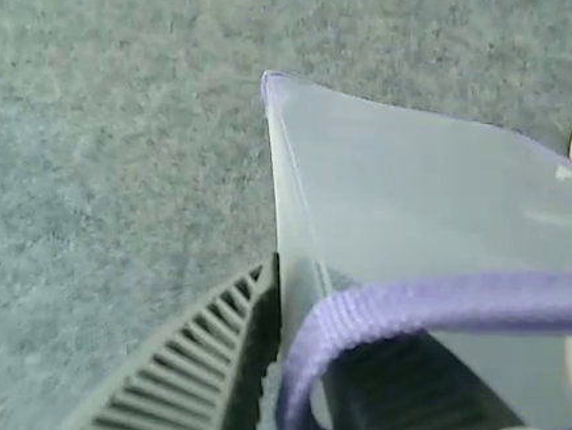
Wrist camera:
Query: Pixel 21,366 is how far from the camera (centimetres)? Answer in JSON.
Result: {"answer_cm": 27.1}
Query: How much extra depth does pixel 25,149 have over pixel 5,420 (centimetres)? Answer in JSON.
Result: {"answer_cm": 4.5}
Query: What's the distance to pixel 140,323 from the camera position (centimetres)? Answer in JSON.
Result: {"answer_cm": 27.3}
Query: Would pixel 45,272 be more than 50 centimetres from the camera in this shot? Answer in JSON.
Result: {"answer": false}
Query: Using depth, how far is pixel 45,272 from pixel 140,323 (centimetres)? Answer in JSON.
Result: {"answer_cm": 5.2}
